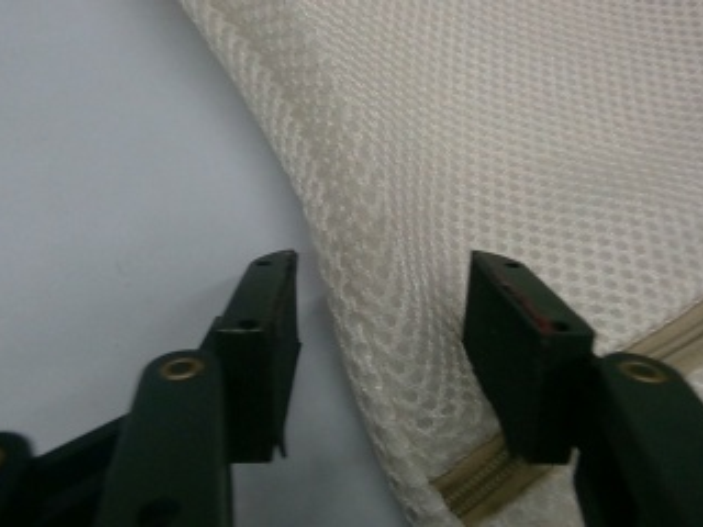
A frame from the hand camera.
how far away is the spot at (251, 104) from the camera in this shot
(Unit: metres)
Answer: 0.138 meters
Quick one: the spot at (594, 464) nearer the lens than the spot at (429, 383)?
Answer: yep
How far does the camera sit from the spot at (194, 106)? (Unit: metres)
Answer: 0.141 meters
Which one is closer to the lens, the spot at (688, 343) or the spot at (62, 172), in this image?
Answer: the spot at (688, 343)
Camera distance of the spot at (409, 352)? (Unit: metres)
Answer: 0.095 meters
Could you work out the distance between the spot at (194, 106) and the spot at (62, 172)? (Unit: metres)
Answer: 0.041 meters
